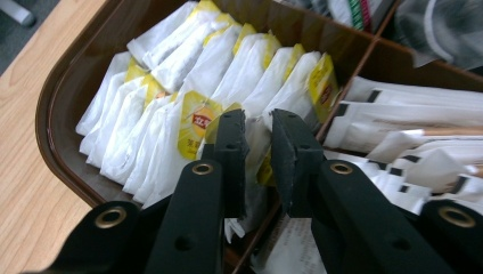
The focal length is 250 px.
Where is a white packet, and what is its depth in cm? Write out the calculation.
Pixel: (117, 66)
Endpoints: (82, 134), (125, 52)
Apparent size = √((125 - 82)² + (134 - 52)²) = 93 px
Real size ≈ 5.5 cm
Depth = focal length × real size / apparent size = 250 × 5.5 / 93 = 14.8 cm
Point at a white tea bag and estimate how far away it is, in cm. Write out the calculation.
Pixel: (120, 160)
Endpoints: (110, 178), (148, 105)
Apparent size = √((148 - 110)² + (178 - 105)²) = 82 px
Real size ≈ 4.4 cm
Depth = focal length × real size / apparent size = 250 × 4.4 / 82 = 13.4 cm
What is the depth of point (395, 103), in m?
0.104
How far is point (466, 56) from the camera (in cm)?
9.5
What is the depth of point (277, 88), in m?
0.130
